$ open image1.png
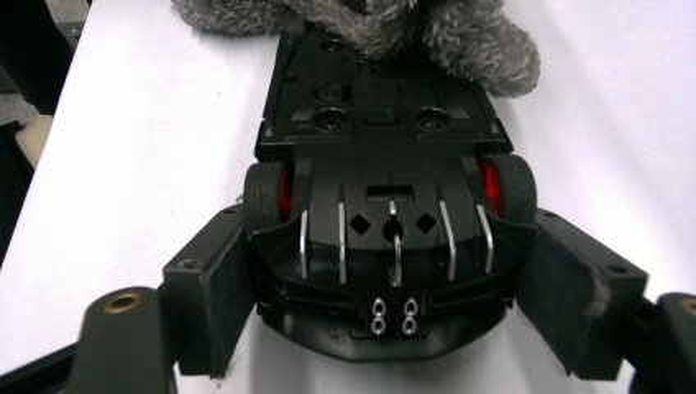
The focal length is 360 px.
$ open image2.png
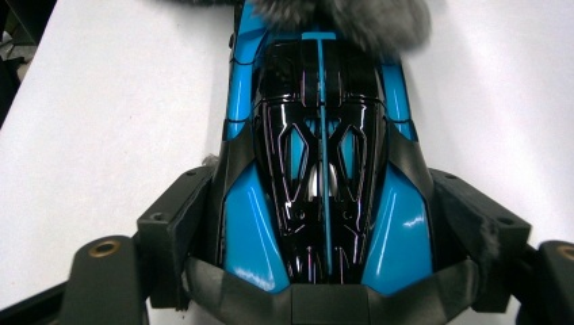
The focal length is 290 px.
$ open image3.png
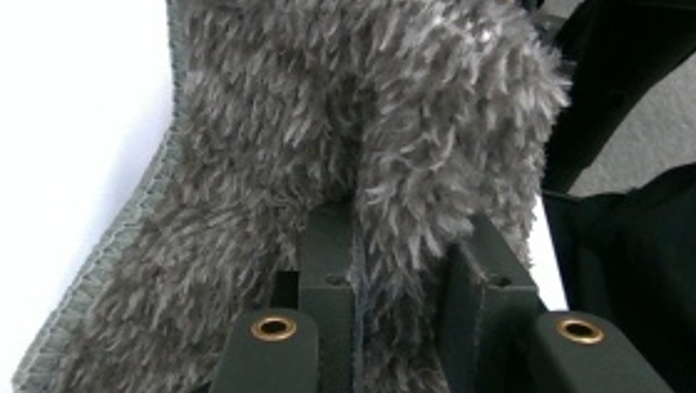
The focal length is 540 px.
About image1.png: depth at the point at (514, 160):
8 cm
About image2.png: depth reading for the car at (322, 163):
7 cm
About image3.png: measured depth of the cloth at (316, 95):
10 cm
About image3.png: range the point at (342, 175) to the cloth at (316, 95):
2 cm
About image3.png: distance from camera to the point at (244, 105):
12 cm
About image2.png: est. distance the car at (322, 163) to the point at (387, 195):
2 cm
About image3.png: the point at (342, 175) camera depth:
11 cm
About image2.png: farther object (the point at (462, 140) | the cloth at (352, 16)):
The point at (462, 140)
